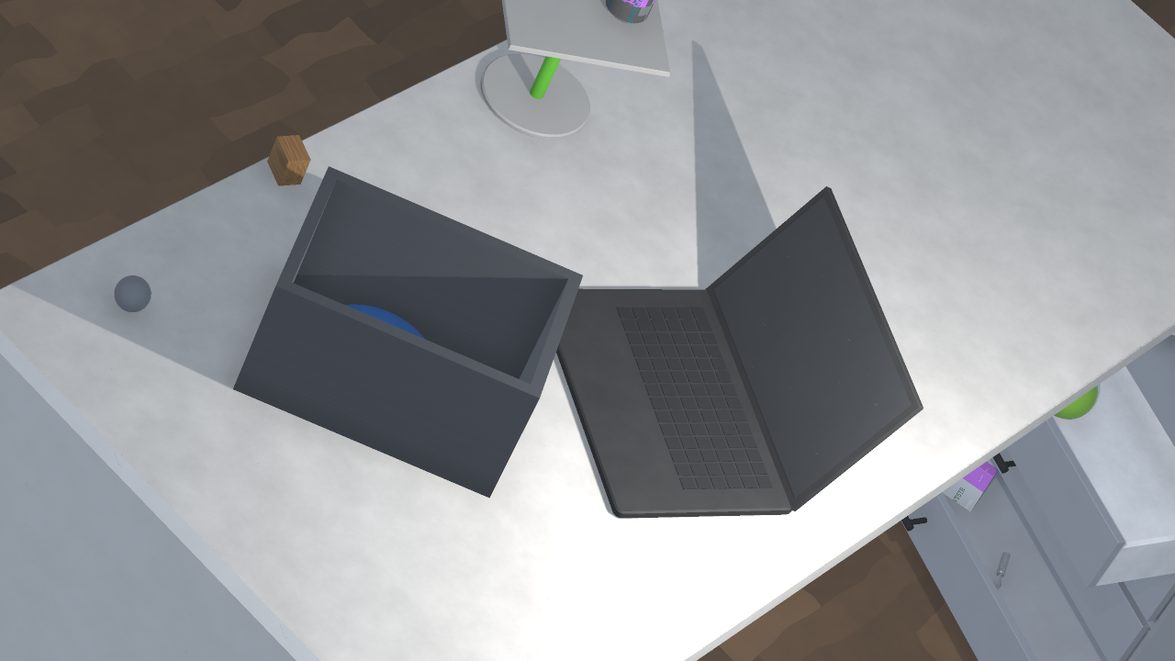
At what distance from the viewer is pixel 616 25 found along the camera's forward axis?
448.0 cm

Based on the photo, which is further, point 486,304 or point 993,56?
point 993,56

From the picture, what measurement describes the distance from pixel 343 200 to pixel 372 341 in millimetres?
205

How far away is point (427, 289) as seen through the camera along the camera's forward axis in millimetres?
4238

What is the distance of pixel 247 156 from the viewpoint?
5445 millimetres

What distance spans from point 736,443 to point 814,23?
0.77m

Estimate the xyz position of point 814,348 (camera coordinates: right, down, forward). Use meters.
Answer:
(0.255, 0.020, 4.330)

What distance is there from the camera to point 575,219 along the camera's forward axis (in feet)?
14.75

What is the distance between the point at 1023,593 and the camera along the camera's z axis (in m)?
5.22

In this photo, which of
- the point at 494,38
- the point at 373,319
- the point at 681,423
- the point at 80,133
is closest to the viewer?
the point at 373,319

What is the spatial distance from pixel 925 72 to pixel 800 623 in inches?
31.55

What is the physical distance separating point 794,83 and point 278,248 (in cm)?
80.4

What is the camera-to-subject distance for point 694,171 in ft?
15.16

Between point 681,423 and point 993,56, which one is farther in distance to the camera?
point 993,56

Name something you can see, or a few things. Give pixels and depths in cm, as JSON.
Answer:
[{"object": "laptop", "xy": [739, 378], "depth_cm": 439.5}, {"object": "block", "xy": [288, 160], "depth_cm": 434.2}]

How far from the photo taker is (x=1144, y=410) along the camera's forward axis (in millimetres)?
5042

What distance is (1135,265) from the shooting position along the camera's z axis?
4.78m

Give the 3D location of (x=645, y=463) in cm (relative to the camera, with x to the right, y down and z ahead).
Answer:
(6.4, 14.6, 425.8)
